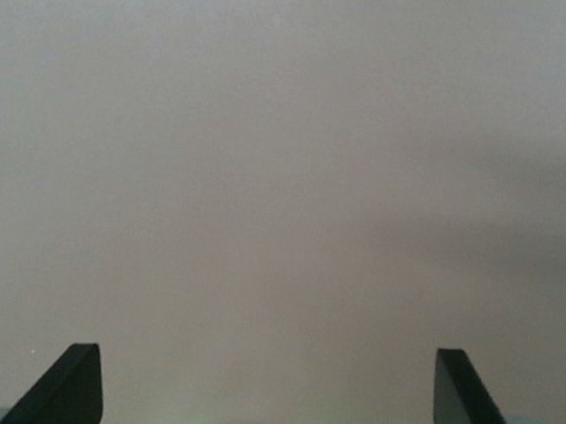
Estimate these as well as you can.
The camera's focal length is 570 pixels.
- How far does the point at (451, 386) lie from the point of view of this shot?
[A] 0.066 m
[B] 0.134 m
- B
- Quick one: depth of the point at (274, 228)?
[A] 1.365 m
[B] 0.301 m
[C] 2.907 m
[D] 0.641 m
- D
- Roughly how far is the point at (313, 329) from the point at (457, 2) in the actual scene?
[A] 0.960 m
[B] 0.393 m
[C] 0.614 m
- B
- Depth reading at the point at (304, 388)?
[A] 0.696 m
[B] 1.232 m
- A
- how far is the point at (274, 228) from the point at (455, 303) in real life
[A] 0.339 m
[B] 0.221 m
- B
